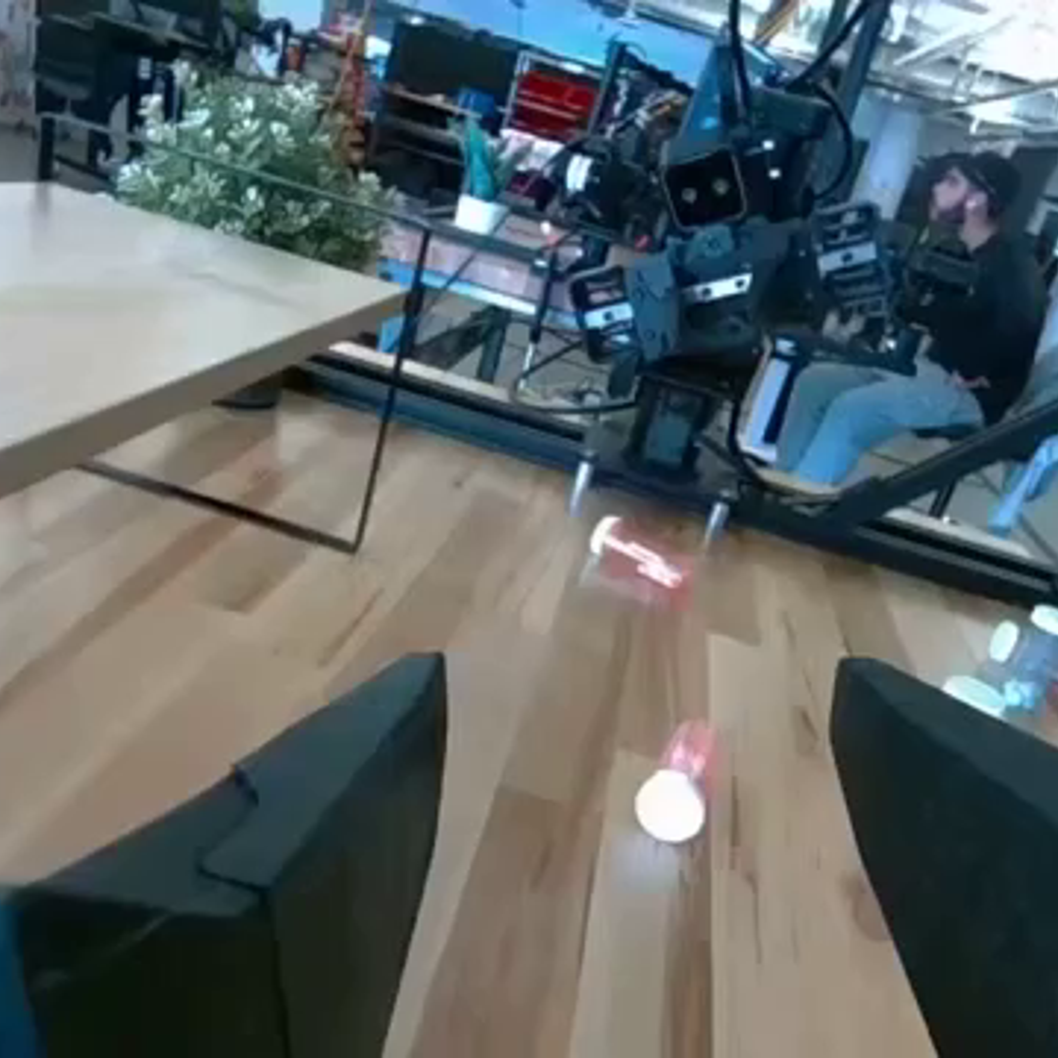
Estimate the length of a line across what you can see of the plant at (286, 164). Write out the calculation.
Physical size ≈ 15.5 cm
Opposite edges: (145, 123), (387, 194)
Size in pixels = √((387 − 145)² + (194 − 123)²) = 252 px
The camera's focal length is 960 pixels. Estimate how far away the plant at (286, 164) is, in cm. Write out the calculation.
Depth = focal length × physical size / size in pixels = 960 × 15.5 / 252 = 59.0 cm
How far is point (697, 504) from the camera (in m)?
0.722
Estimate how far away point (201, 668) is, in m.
0.389
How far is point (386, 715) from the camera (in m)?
0.086
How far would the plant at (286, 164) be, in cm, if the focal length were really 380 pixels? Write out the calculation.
Depth = focal length × physical size / size in pixels = 380 × 15.5 / 252 = 23.4 cm
